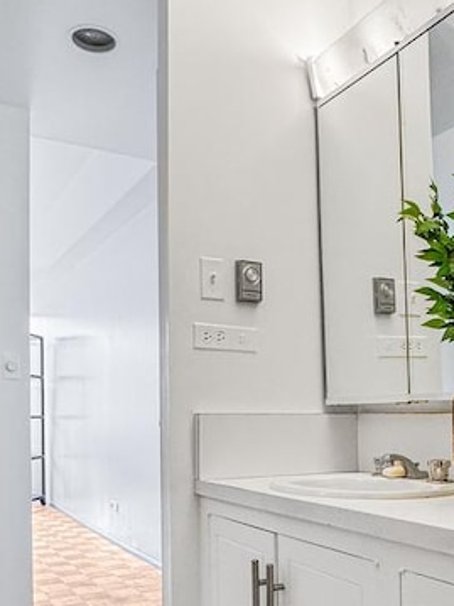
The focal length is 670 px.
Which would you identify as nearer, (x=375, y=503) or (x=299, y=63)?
(x=375, y=503)

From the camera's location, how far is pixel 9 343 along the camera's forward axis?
10.3ft

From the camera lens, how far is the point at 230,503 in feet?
5.27

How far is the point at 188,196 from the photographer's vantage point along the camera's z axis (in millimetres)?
1952

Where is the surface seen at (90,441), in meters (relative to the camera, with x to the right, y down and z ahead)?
(-1.25, 1.30, 6.12)

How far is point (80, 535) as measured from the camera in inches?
218

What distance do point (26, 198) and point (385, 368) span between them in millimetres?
2099

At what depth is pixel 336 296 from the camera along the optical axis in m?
2.07

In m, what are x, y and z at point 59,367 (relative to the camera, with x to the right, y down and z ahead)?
(-1.83, 0.76, 7.54)

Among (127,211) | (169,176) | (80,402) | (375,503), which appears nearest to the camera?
(375,503)

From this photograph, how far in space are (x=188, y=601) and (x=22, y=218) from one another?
2124 millimetres

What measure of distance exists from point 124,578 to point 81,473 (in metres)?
2.57

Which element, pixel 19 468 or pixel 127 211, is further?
pixel 127 211

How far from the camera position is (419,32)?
1935mm

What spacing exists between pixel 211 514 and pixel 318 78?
1.37 m

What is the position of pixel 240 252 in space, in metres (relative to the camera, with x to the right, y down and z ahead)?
(0.04, -0.13, 2.01)

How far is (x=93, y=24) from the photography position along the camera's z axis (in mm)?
2747

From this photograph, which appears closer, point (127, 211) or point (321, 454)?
point (321, 454)

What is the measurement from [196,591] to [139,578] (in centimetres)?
236

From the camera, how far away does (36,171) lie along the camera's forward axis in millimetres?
4551

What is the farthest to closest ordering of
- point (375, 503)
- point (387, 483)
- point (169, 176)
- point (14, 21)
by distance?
point (14, 21) → point (169, 176) → point (387, 483) → point (375, 503)

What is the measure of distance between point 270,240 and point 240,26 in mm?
626

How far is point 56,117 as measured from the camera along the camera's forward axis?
352 cm
